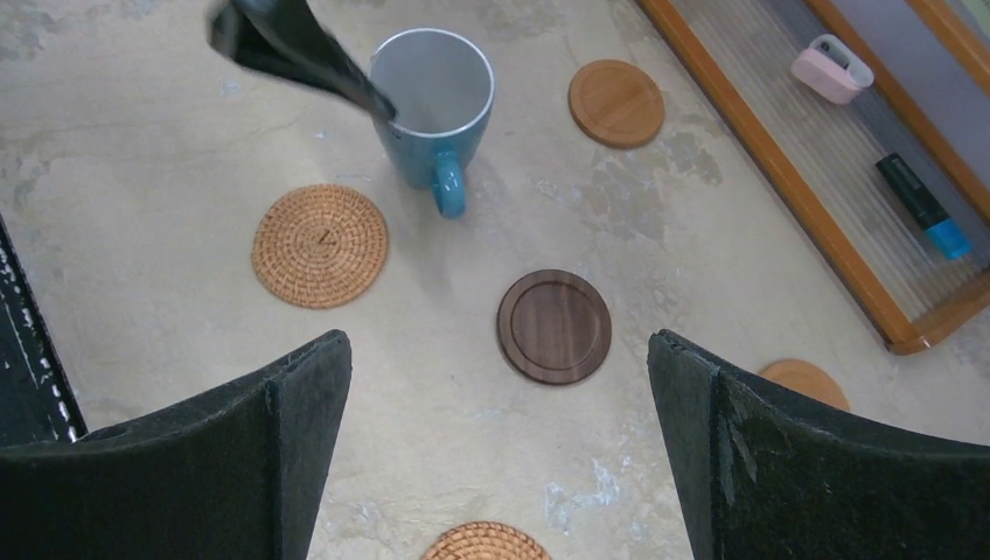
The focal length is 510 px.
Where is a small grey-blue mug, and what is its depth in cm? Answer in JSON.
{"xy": [431, 72], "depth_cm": 35.9}
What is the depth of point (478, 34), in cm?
46.3
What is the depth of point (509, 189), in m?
0.422
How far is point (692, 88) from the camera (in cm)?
48.2
